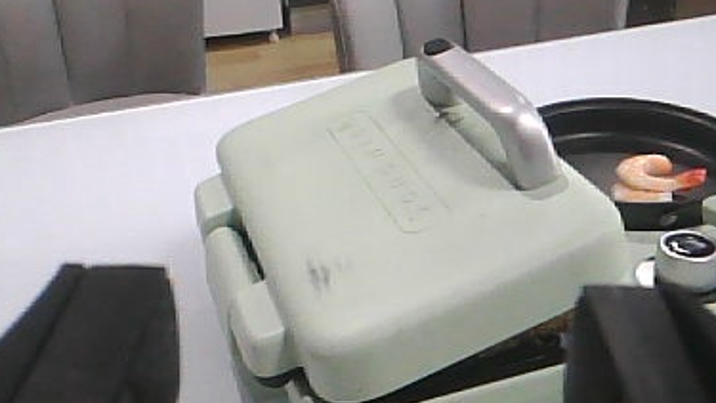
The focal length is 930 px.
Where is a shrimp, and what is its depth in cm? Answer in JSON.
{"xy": [646, 172], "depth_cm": 59.7}
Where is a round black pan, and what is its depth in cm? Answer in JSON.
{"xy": [594, 132], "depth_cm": 68.5}
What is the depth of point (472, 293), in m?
0.42
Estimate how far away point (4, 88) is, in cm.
165.8
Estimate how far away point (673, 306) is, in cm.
10.4
